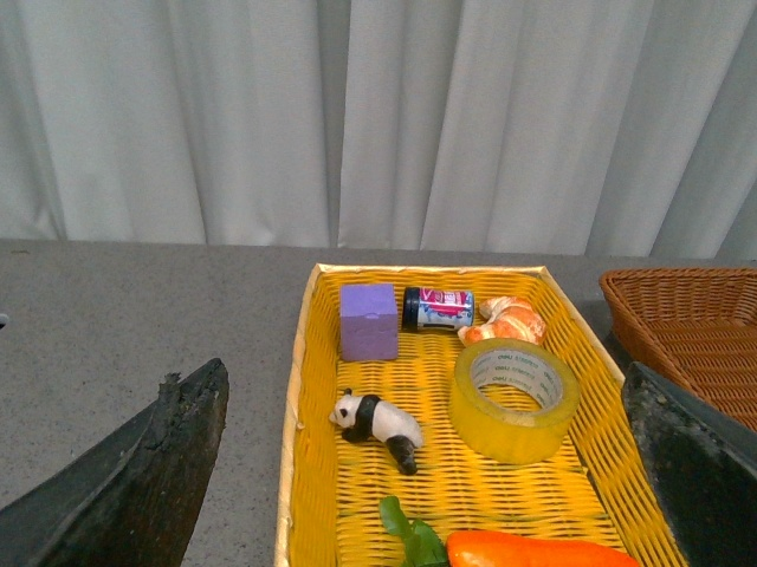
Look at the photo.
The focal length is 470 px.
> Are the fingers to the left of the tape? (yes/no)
Yes
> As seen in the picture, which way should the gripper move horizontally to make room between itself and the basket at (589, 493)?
Left
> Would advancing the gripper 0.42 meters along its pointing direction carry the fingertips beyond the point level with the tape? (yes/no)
Yes
